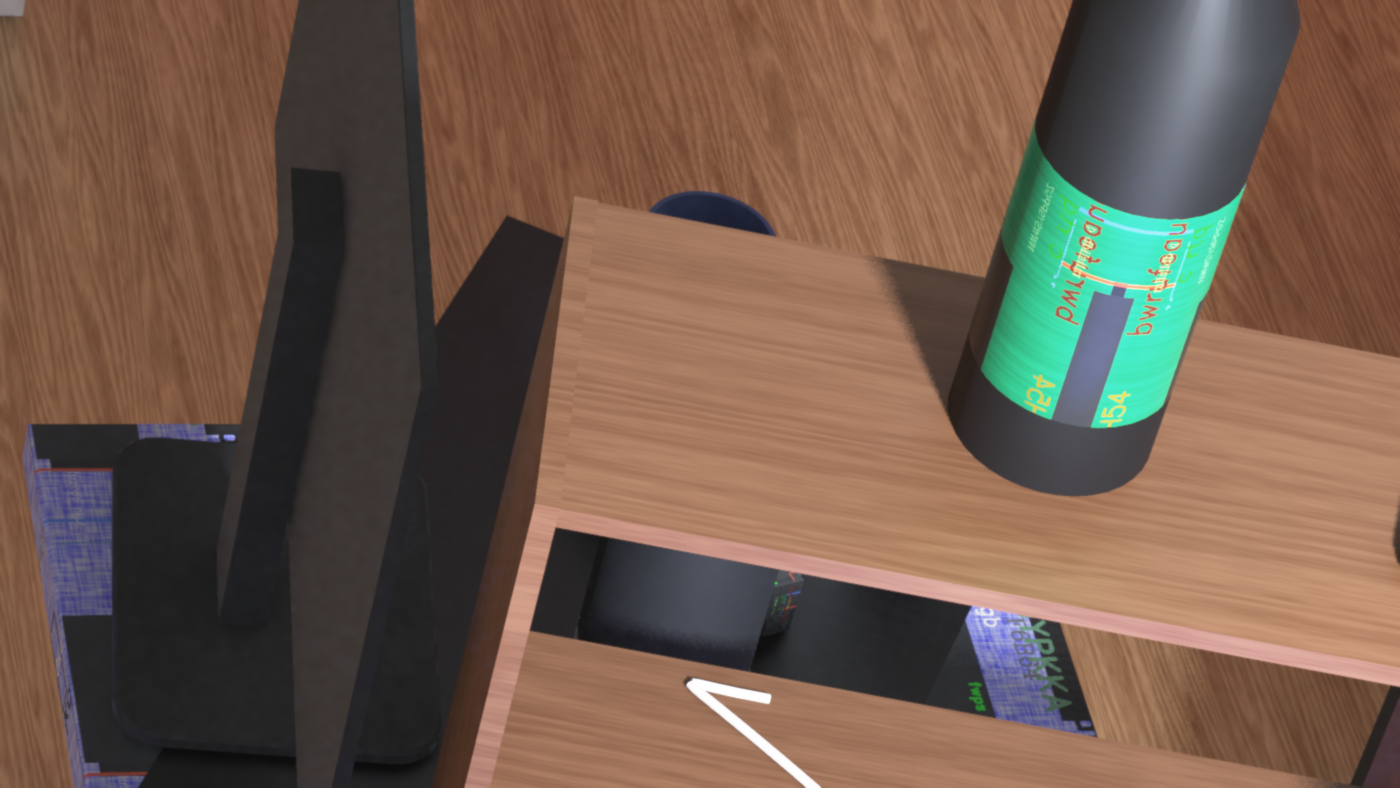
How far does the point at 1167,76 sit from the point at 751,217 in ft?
3.11

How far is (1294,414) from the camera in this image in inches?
91.23

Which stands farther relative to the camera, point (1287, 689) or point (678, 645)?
point (1287, 689)

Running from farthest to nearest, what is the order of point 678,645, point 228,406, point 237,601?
point 228,406, point 237,601, point 678,645

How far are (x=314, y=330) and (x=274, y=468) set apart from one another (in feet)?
0.32

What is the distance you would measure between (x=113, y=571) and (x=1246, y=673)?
60.84 inches

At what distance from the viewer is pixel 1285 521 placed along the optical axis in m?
2.27

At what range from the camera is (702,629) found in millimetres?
2617

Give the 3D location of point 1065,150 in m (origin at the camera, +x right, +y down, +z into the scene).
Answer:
(0.144, -0.096, 2.148)

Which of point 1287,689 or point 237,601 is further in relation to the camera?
point 1287,689

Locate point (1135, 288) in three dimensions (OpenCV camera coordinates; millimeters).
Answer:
(174, -42, 2173)

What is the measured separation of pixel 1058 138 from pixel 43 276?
2.21 m

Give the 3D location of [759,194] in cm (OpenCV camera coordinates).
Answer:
(4.9, -16.5, 450.6)

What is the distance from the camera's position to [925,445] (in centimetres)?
225.8

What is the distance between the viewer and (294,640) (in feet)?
8.95

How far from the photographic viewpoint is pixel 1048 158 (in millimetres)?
2160

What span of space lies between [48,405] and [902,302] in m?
1.93

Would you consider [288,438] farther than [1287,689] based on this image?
No

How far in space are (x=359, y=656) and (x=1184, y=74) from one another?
572 millimetres

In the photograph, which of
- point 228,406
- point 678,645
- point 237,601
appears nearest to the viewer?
point 678,645

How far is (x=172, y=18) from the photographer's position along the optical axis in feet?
14.84

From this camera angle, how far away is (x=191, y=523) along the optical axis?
9.463ft

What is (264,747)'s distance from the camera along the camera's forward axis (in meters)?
2.78
